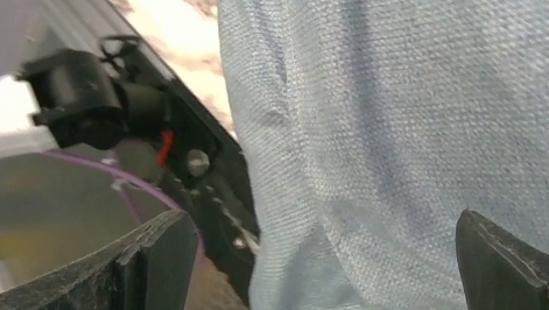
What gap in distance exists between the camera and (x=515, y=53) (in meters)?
0.177

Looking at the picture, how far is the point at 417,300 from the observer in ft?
0.793

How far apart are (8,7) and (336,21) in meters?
0.662

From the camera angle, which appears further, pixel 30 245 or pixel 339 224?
pixel 30 245

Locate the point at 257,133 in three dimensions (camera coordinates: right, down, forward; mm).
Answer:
(-9, -13, 301)

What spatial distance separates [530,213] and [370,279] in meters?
0.086

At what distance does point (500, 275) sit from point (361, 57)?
133 mm

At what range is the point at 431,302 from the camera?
242mm

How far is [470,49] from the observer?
0.188 m

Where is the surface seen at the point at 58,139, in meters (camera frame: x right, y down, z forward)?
(-0.199, -0.014, 0.500)

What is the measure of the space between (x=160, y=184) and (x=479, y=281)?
53.4 centimetres

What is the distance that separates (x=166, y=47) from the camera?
1.985 ft

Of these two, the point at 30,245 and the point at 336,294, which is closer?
the point at 336,294

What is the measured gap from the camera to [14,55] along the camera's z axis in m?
0.795

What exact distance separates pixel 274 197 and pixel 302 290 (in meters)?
0.074

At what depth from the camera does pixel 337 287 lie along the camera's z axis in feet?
1.050

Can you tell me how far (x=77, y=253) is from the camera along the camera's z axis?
723 millimetres

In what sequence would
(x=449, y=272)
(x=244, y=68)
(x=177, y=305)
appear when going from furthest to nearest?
(x=244, y=68), (x=449, y=272), (x=177, y=305)

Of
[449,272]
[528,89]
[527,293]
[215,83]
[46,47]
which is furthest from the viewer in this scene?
[46,47]

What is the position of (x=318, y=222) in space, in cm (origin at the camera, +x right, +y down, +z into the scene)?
(2.5, 3.7, 27.9)

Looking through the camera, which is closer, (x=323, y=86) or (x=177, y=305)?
(x=177, y=305)

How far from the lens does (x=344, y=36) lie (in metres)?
0.216

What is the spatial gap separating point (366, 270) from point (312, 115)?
0.081 m
